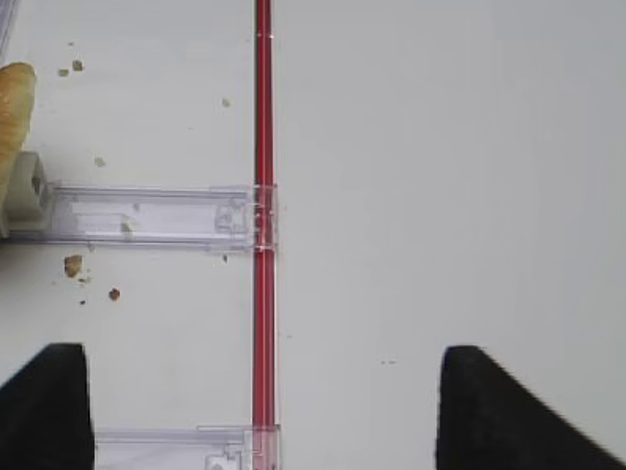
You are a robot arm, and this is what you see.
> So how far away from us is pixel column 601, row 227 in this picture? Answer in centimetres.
42.7
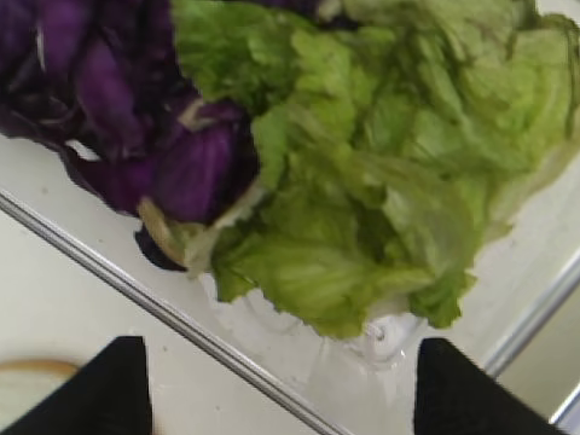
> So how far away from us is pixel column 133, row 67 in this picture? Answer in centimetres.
17.7
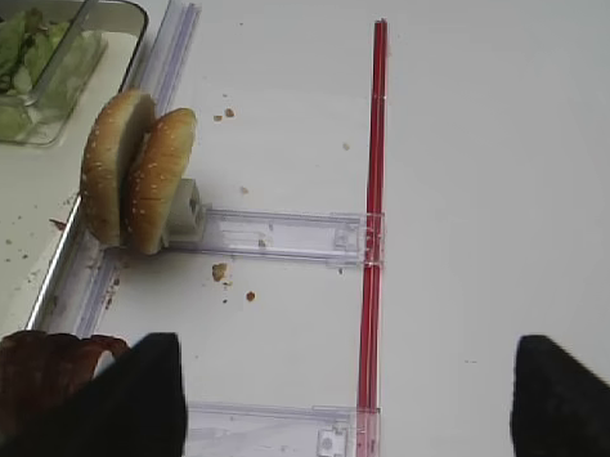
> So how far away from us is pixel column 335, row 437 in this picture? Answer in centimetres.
33.9
